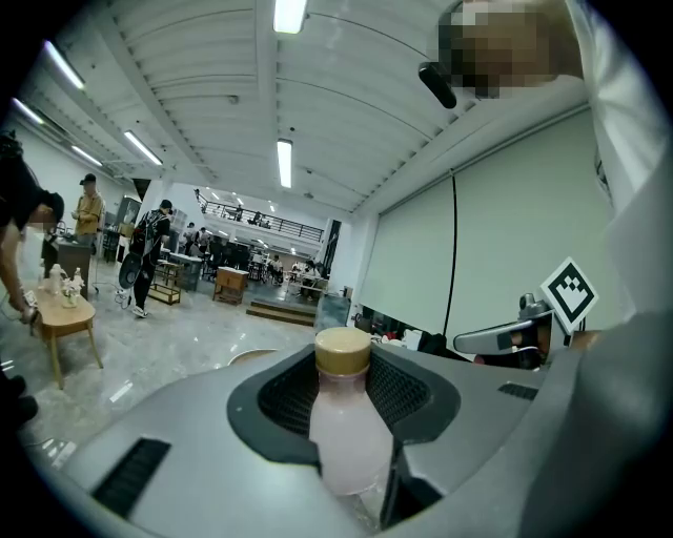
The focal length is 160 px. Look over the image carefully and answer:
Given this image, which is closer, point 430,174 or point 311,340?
point 430,174

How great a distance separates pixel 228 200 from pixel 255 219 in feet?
3.79

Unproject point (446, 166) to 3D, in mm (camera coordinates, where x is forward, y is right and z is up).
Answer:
(1387, 1197, 1121)

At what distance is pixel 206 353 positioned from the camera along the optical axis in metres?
1.24

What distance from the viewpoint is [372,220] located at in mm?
2950

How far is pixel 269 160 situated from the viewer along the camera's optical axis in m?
2.30

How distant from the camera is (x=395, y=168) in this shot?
6.669 ft

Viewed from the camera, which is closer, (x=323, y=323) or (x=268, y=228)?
(x=323, y=323)

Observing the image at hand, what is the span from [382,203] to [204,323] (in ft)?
11.19

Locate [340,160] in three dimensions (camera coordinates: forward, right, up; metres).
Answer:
(2.119, 0.030, 1.610)

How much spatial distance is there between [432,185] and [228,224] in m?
5.40

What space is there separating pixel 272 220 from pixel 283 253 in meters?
1.14

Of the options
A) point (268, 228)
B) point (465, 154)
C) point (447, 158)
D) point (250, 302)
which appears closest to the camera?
point (465, 154)

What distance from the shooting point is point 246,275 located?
325.9 centimetres

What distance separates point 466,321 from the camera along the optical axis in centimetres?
107.6

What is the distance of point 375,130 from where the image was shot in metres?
1.47

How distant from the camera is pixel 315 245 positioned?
16.242 feet

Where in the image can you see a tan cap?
(343, 352)
